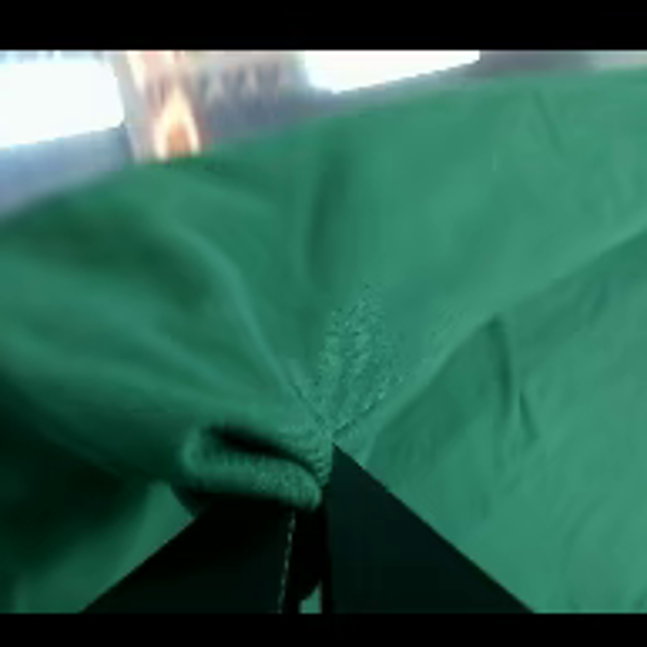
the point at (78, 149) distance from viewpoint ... 31.3 cm.
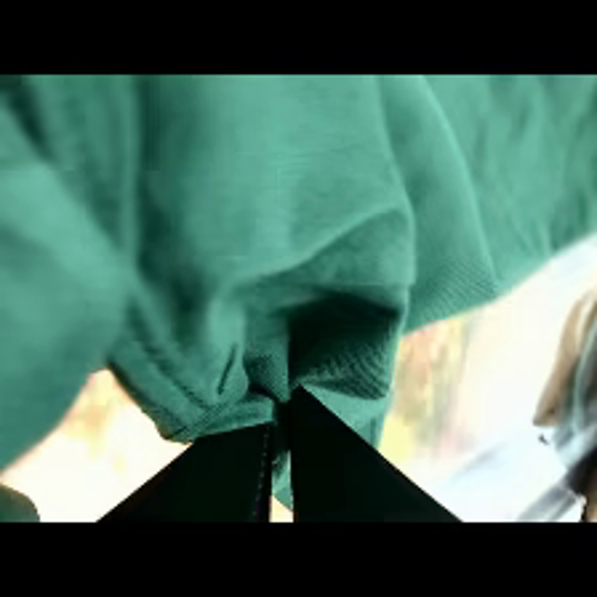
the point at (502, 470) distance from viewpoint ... 55.2 cm.
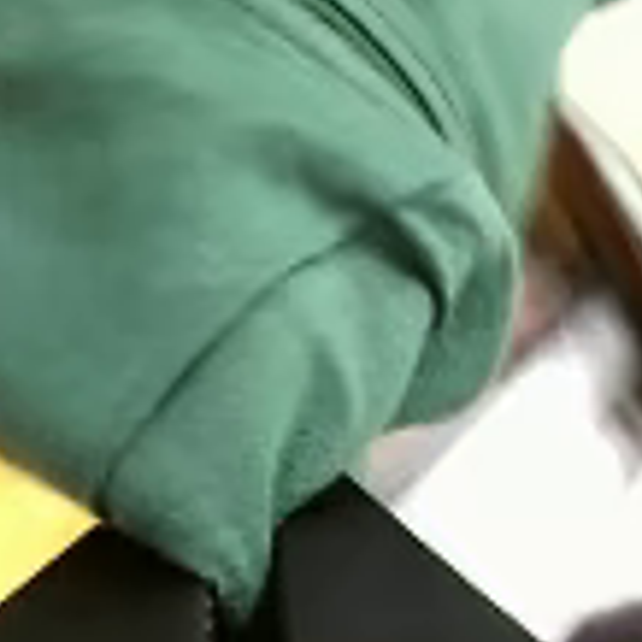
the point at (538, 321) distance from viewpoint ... 90.7 cm.
